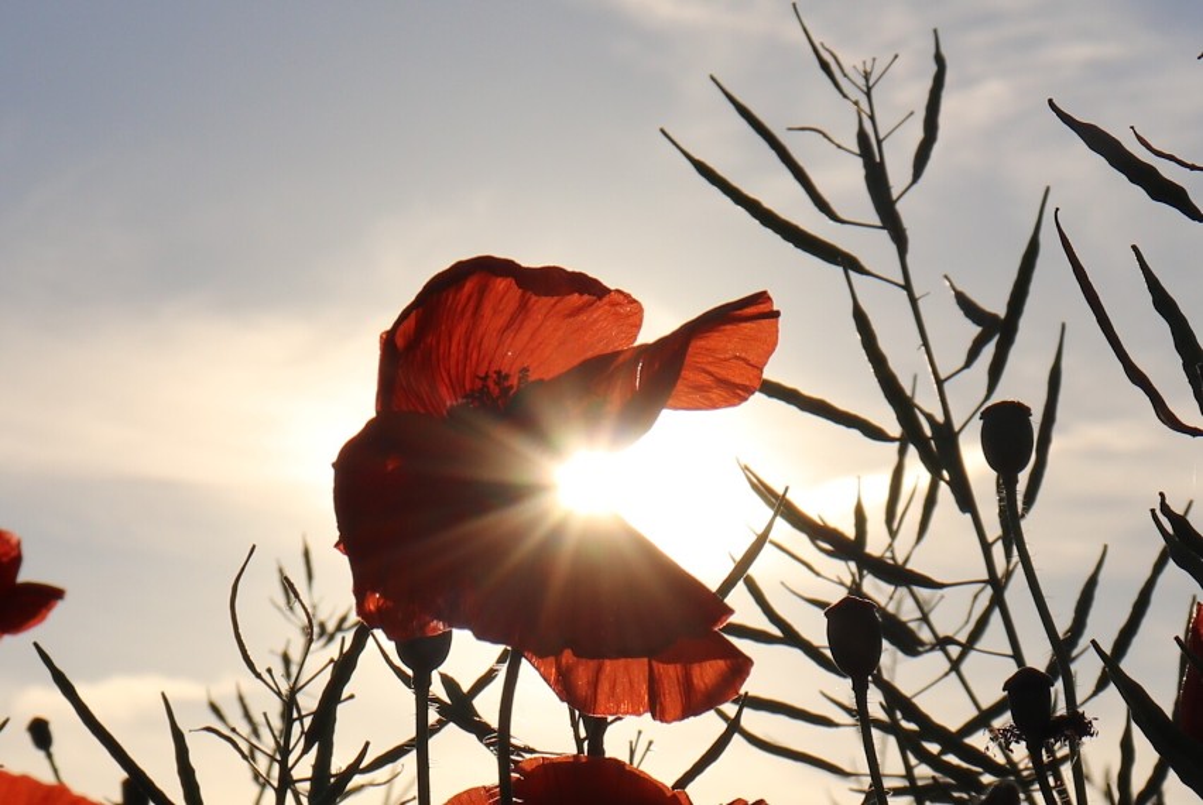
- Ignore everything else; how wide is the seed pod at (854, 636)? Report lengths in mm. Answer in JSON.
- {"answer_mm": 10}
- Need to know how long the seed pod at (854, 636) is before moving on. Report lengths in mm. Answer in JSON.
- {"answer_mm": 15}
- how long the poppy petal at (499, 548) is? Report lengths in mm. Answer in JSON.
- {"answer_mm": 65}
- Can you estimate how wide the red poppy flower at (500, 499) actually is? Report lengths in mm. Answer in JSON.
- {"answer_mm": 77}
